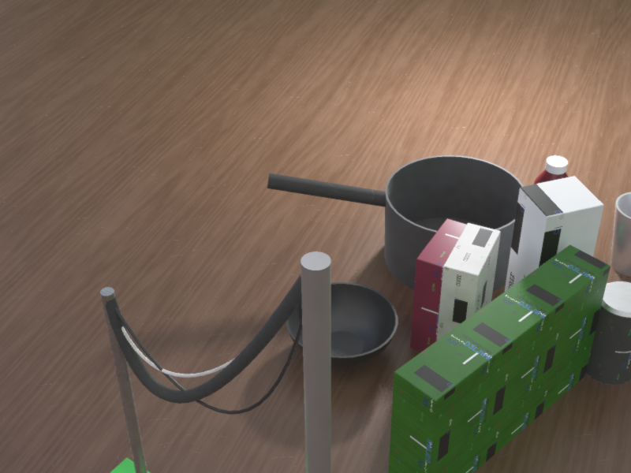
measured depth of the bowl at (x=354, y=324): 1.255 m
the pot at (x=429, y=205) depth from viewpoint: 1.439 m
direct distance the bowl at (x=354, y=324)–the pot at (x=429, y=205): 0.278 m
